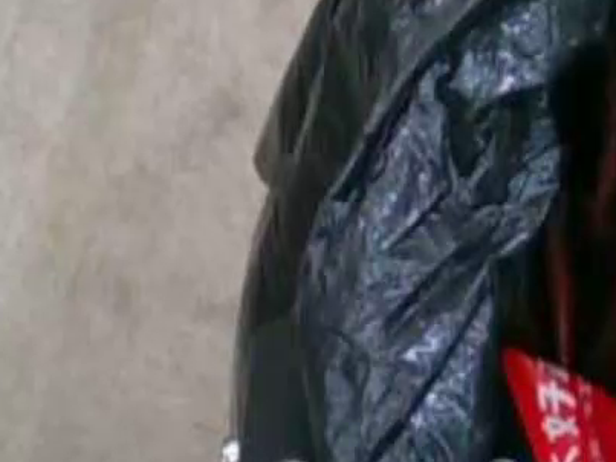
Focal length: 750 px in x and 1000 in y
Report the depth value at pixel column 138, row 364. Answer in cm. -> approx. 46 centimeters
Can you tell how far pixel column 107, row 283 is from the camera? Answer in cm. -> approx. 48 centimeters
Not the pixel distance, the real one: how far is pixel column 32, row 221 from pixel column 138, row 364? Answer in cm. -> approx. 11 centimeters
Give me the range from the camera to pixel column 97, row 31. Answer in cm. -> approx. 57 centimeters
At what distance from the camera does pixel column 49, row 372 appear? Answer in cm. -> approx. 46 centimeters
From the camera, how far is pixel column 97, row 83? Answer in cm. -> approx. 55 centimeters
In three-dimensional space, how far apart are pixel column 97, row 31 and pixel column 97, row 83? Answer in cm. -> approx. 4 centimeters
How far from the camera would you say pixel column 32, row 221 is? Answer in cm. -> approx. 50 centimeters
